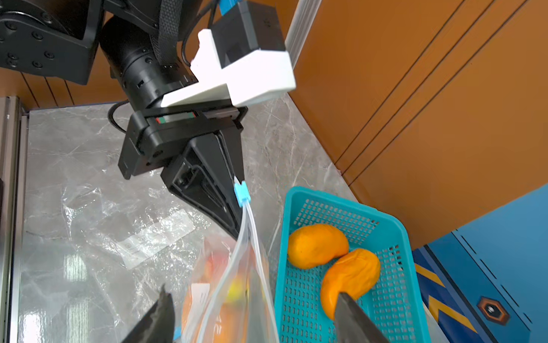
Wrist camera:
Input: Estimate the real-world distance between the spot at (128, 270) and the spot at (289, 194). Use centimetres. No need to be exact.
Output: 32 centimetres.
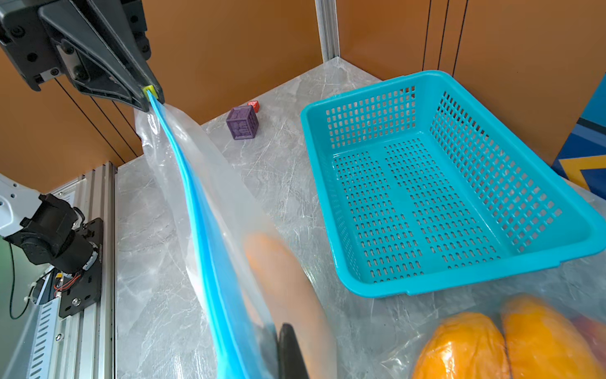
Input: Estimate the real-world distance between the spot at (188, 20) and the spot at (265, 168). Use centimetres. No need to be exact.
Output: 40 centimetres.
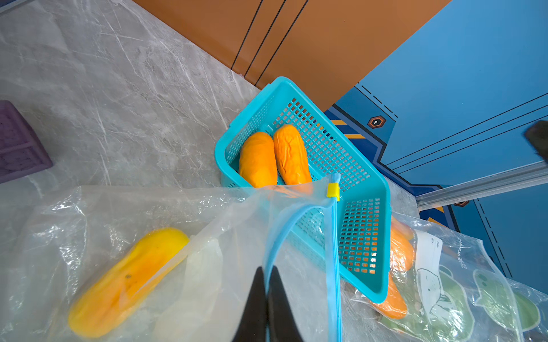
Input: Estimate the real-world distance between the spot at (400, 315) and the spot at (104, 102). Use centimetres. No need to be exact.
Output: 62 centimetres.
